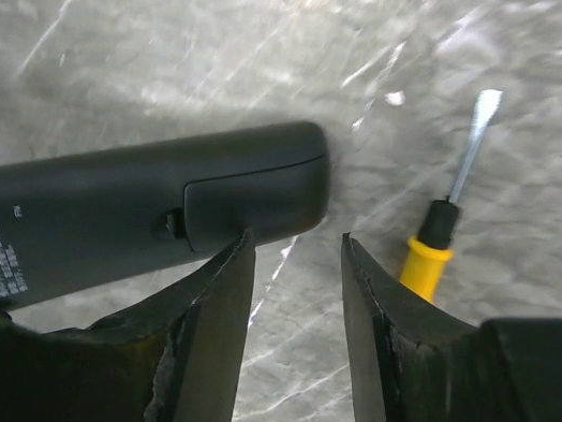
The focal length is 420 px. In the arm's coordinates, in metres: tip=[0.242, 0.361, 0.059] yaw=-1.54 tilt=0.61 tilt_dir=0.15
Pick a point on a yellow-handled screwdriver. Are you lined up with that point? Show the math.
Yellow-handled screwdriver: at (443, 234)
Where the gripper would land if lowered straight down: (301, 230)
Offset right in the picture ≈ 0.058 m
Offset up in the picture ≈ -0.006 m
Picture right, in the arm's axes = (cos(yaw), sin(yaw)) = (cos(-1.54), sin(-1.54)) = (0.031, -1.000)
Picture up, in the arm's axes = (-sin(yaw), cos(yaw)) = (1.000, 0.031)
Move = offset right × picture right + offset up × picture up = 0.058 × (0.031, -1.000) + (-0.006) × (1.000, 0.031) = (-0.004, -0.058) m
Target = tip + move = (0.242, 0.361) + (-0.004, -0.058) = (0.238, 0.303) m
Length of the move = √((-0.004)² + (-0.058)²) = 0.058 m
Lined up (within 0.02 m)? 0.058 ≥ 0.02, so no
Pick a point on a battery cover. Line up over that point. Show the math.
Battery cover: at (255, 197)
Where the gripper would land if lowered straight down: (301, 230)
Offset right in the picture ≈ -0.016 m
Offset up in the picture ≈ 0.015 m
Picture right, in the arm's axes = (cos(yaw), sin(yaw)) = (cos(-1.54), sin(-1.54)) = (0.031, -1.000)
Picture up, in the arm's axes = (-sin(yaw), cos(yaw)) = (1.000, 0.031)
Move = offset right × picture right + offset up × picture up = -0.016 × (0.031, -1.000) + 0.015 × (1.000, 0.031) = (0.015, 0.016) m
Target = tip + move = (0.242, 0.361) + (0.015, 0.016) = (0.257, 0.377) m
Length of the move = √(0.015² + 0.016²) = 0.022 m
Lined up to begin with (within 0.02 m)? 0.022 ≥ 0.02, so no
